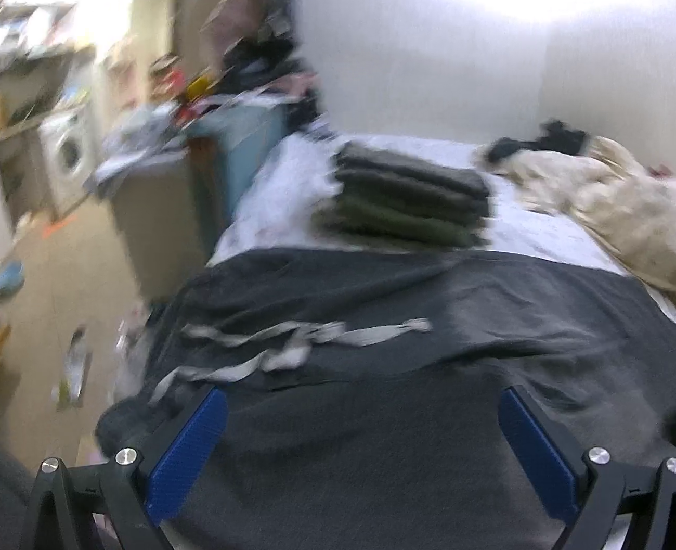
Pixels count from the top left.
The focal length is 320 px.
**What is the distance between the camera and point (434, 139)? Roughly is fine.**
Close to 163 centimetres.

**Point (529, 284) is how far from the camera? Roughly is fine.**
The depth is 51 centimetres.

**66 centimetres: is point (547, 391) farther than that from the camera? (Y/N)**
N

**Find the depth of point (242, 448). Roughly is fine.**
24 centimetres.

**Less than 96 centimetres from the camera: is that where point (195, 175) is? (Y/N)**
Y

